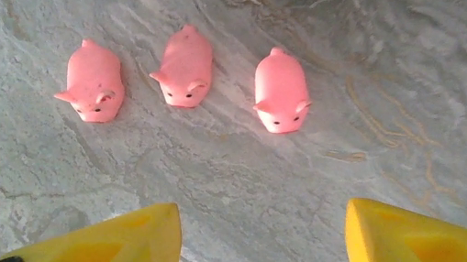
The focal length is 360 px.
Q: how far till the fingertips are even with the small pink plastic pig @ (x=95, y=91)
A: 11.6 cm
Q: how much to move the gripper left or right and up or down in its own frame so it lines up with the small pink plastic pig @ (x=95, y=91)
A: 9.5 cm to the left; 2.1 cm down
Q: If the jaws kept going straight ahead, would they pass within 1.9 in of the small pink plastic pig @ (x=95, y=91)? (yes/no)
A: no
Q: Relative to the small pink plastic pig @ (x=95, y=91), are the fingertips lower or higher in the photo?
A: lower
